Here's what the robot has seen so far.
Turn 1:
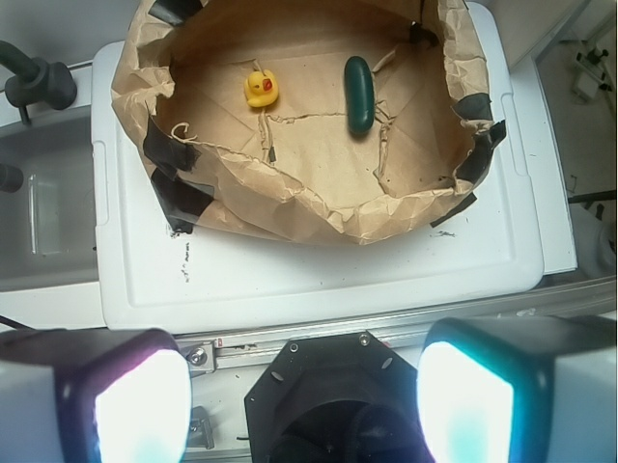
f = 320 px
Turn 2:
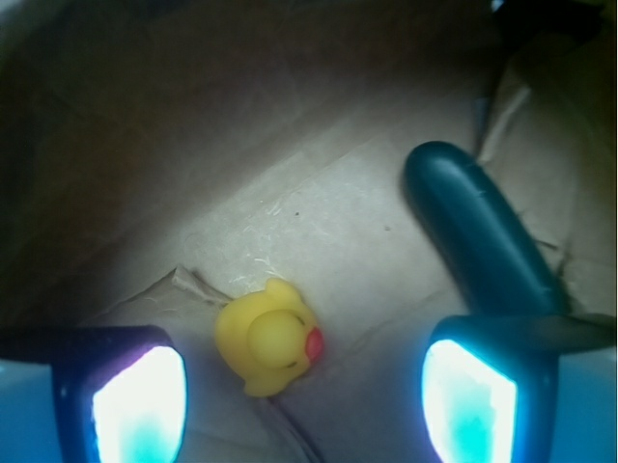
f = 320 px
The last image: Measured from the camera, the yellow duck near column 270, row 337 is 9.9 cm away.
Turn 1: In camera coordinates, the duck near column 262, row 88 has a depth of 28.9 cm.
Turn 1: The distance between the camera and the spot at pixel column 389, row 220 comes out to 17.9 cm.
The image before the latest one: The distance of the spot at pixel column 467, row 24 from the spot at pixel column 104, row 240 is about 34.3 cm.
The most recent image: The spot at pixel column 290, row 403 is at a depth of 11.2 cm.
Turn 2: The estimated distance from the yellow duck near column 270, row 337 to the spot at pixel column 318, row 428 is 4.1 cm.
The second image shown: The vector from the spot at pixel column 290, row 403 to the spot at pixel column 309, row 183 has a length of 8.1 cm.
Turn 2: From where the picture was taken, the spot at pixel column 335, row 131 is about 12.1 cm away.
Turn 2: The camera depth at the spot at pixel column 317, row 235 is 12.0 cm.
